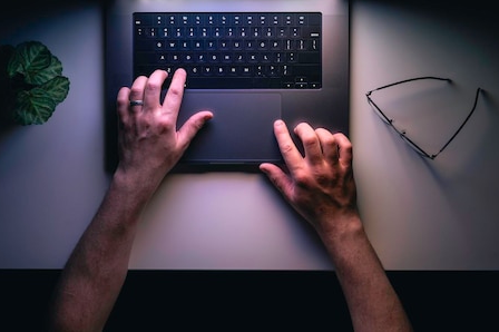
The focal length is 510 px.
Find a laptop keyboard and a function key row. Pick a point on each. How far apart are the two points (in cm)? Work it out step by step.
Laptop keyboard: at (233, 48), depth: about 74.8 cm
Function key row: at (227, 19), depth: about 74.8 cm
Difference in the image plane: about 4.3 cm
Depth difference = 74.8 - 74.8 = 0.0 cm
Total distance = sqrt(difference in the image plane^2 + depth difference^2) = sqrt(4.3^2 + 0.0^2) = 4.3 cm
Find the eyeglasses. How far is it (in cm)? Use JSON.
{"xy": [402, 132], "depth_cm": 75.6}
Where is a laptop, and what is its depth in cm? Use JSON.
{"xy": [235, 65], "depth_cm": 74.9}
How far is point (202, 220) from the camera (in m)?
0.757
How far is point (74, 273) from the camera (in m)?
0.719
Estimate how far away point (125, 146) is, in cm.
73.0
